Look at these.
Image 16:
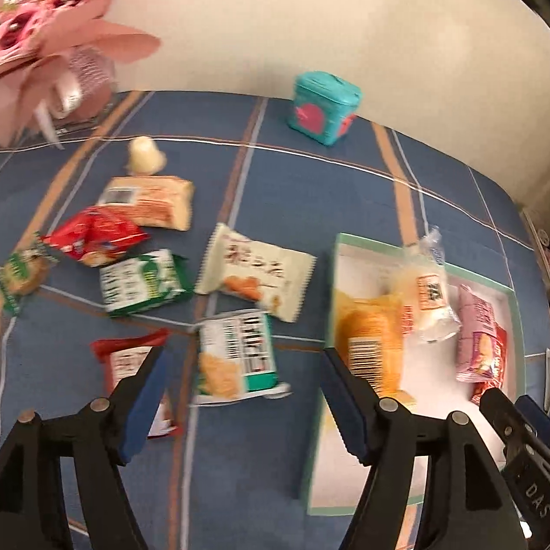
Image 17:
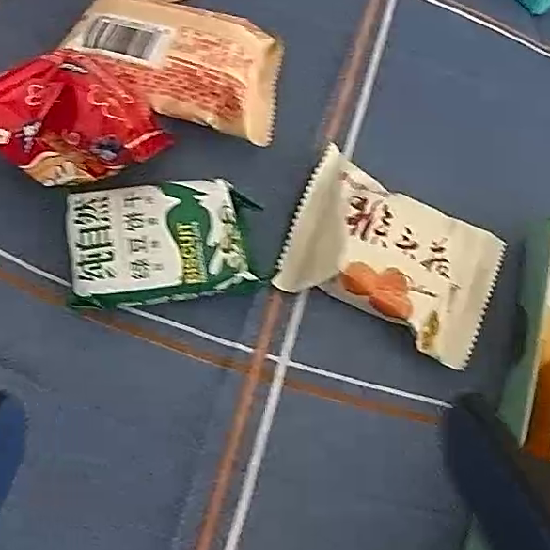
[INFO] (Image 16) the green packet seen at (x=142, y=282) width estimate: 44 millimeters
